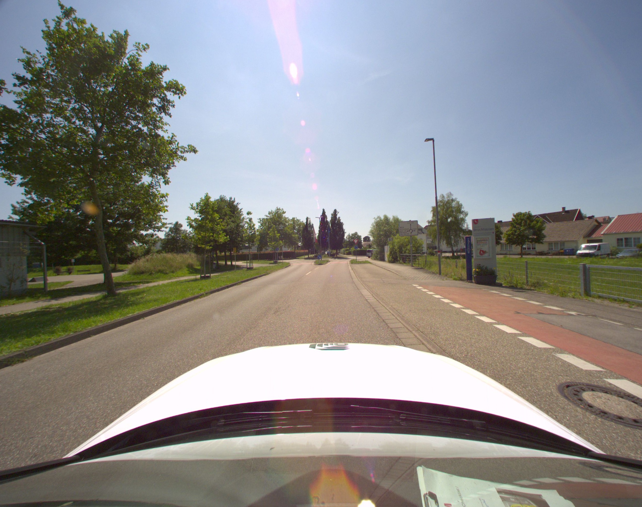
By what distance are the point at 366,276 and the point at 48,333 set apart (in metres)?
12.9

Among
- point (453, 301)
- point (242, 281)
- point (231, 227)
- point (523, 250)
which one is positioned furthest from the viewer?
point (523, 250)

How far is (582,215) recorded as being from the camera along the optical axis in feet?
208

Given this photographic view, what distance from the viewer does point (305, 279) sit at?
1422 centimetres

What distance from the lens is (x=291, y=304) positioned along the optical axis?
7.16 metres

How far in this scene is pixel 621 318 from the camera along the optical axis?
551cm

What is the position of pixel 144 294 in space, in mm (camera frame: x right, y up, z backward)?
(-8653, -1998, -11479)

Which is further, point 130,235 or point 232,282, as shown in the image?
point 130,235

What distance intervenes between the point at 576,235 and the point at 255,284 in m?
60.0

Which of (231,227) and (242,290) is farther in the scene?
(231,227)

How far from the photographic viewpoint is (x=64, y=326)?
5327 mm

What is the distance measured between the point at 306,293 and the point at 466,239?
8.74 metres

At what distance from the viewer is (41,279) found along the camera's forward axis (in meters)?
14.2

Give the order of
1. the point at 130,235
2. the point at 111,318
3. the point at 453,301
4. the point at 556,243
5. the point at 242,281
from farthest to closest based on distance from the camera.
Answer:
the point at 556,243, the point at 130,235, the point at 242,281, the point at 453,301, the point at 111,318

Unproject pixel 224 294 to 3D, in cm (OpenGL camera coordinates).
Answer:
(-424, -176, -1010)

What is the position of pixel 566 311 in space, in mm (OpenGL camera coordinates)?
(6316, -1534, -6301)

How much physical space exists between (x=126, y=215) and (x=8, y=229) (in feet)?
18.9

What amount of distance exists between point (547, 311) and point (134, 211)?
25.2 meters

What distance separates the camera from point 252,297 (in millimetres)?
8860

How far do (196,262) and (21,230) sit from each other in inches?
929

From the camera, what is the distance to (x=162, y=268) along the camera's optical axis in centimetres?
2747

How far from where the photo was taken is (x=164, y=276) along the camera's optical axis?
26.7 metres
